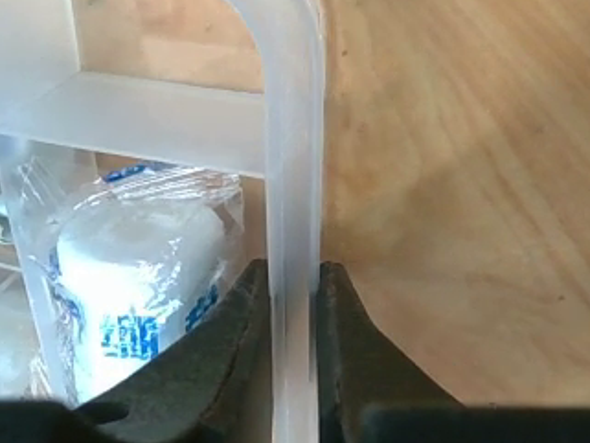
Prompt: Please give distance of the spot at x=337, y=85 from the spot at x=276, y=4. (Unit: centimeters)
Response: 2.3 centimeters.

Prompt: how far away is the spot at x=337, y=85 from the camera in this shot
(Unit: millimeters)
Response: 132 millimeters.

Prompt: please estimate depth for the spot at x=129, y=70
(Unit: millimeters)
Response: 145 millimeters.

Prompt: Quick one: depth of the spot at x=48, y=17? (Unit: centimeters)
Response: 13.7 centimeters.

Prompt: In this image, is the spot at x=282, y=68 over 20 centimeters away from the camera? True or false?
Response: False.

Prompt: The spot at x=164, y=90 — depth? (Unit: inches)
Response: 5.6 inches.

